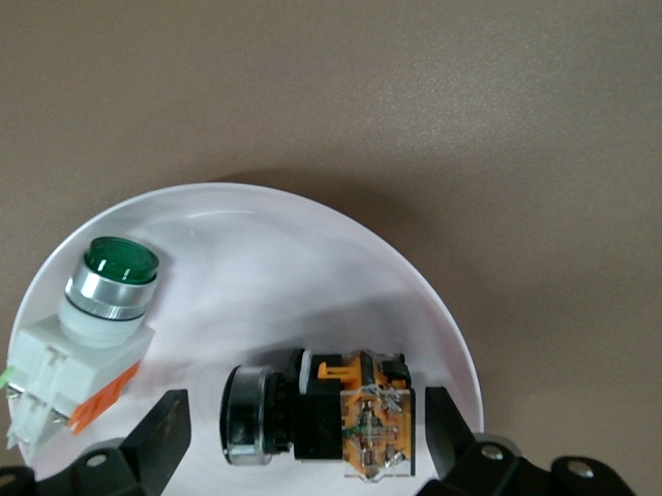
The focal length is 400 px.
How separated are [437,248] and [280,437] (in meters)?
0.089

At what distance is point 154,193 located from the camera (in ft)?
0.456

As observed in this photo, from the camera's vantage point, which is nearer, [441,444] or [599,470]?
[599,470]

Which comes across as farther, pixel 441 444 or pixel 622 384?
pixel 622 384

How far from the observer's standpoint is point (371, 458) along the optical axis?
140 mm

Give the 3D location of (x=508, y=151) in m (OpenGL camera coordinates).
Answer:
(0.062, 0.035, -0.142)

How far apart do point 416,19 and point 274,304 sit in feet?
0.379

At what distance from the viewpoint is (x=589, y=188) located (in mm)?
142

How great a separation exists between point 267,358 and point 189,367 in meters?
0.034

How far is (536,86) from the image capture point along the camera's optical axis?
13.7cm

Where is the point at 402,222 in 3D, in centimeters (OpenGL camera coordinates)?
(2.6, 1.0, -15.2)

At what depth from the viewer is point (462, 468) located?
0.097m

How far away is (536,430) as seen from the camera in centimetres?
16.3

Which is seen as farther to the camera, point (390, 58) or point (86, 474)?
point (390, 58)

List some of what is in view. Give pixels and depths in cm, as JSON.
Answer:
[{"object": "green switch", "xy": [87, 330], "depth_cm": 13.7}, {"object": "pink plate", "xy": [259, 269], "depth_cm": 15.5}, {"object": "orange switch", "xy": [331, 416], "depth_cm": 13.8}]

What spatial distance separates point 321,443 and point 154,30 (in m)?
0.160

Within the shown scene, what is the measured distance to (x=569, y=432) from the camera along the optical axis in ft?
0.531

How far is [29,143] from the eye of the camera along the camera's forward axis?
0.158m
